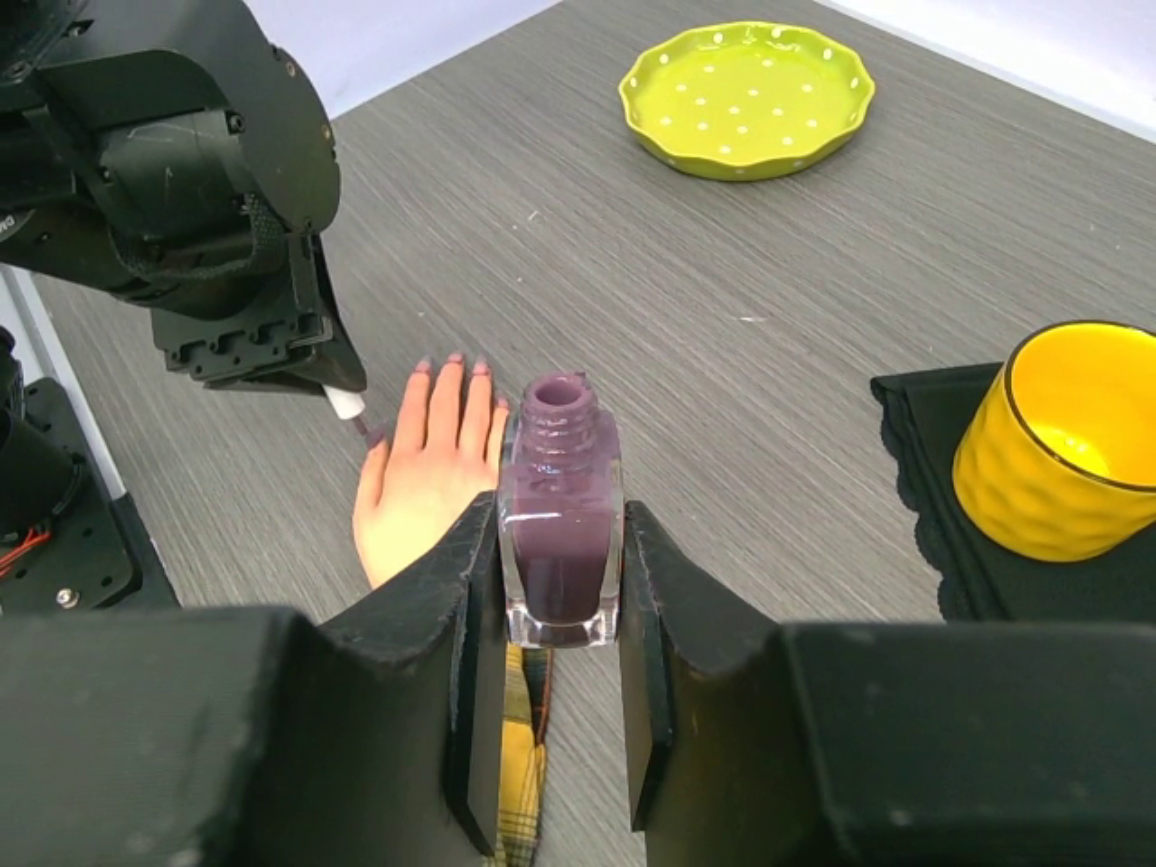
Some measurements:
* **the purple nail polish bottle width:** 2.0 centimeters
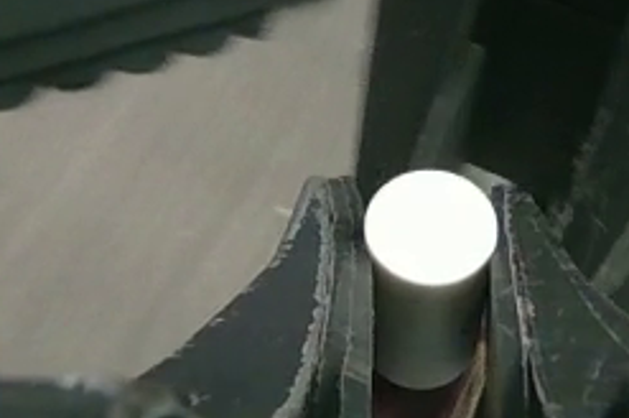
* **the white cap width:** 1.1 centimeters
